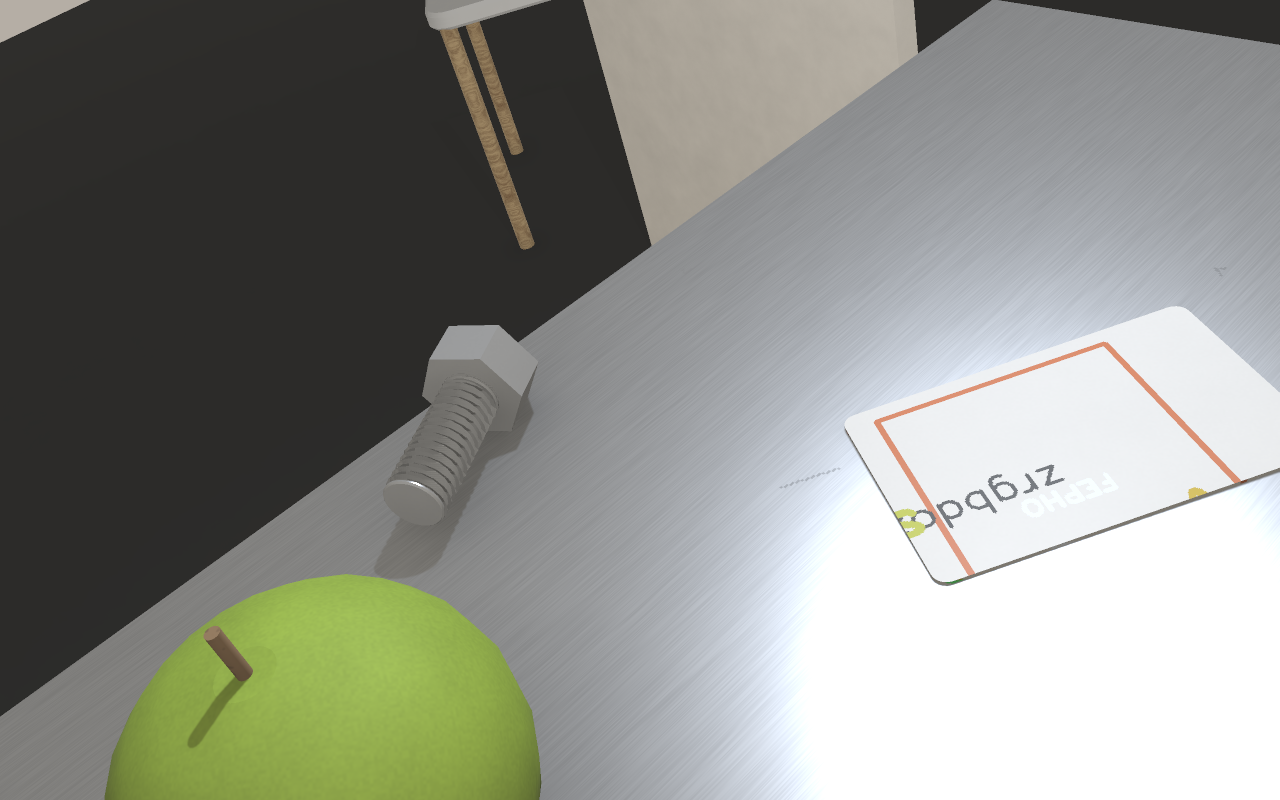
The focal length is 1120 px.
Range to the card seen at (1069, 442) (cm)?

24.3 cm

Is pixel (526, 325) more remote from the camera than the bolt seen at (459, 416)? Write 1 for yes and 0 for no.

1

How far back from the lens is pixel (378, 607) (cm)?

17.6 cm

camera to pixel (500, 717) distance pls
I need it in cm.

17.4 cm

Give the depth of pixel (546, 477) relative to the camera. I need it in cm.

27.5 cm

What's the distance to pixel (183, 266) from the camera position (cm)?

235.0 cm

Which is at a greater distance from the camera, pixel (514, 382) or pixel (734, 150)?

pixel (734, 150)

